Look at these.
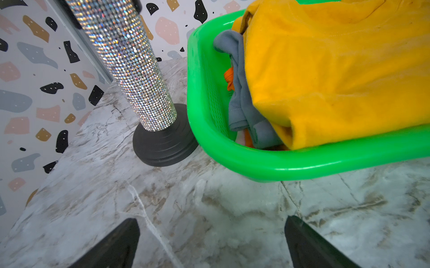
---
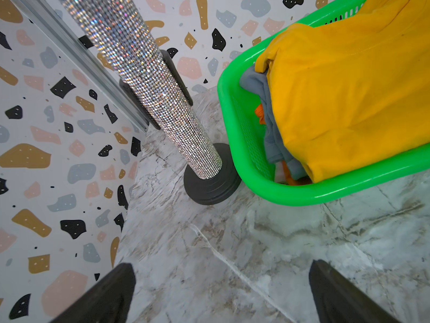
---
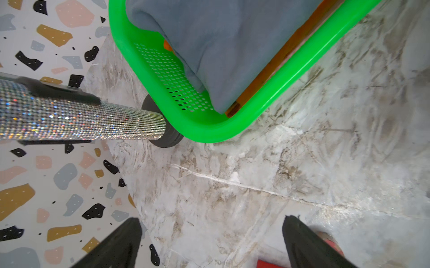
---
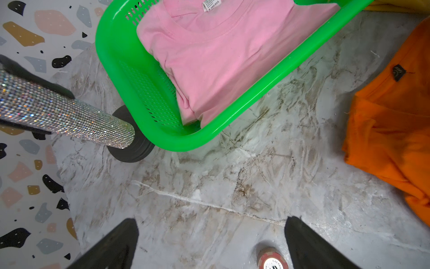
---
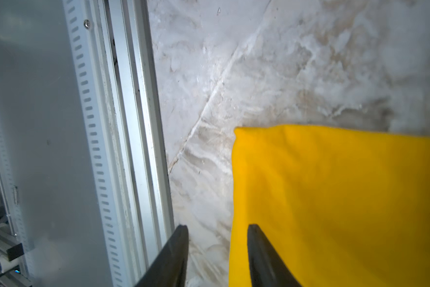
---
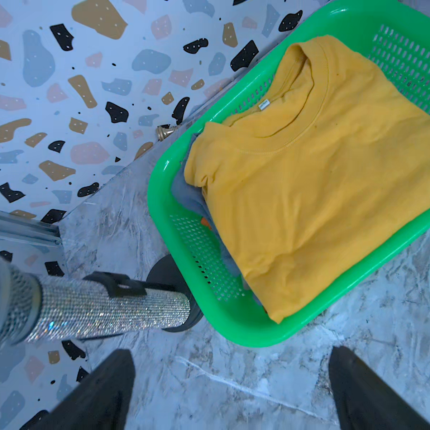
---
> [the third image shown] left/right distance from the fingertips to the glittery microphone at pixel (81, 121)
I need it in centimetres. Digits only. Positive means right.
-11.3
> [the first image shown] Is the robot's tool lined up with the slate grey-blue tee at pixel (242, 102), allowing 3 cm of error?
Nope
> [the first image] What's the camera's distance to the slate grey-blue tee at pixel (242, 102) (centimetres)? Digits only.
17.3
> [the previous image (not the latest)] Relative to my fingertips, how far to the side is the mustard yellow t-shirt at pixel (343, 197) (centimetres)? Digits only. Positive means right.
+8.7
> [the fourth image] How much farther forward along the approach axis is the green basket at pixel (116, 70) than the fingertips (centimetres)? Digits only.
17.8
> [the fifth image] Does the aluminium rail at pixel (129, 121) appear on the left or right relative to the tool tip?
left
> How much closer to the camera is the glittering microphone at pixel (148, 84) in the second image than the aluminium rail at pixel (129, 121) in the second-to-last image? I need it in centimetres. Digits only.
6.5
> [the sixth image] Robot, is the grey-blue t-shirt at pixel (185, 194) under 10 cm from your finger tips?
Nope
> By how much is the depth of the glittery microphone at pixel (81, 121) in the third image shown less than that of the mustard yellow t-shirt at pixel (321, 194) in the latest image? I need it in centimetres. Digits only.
13.1
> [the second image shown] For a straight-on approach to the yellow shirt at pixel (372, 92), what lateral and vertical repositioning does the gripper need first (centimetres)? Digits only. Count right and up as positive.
+14.8, +6.9
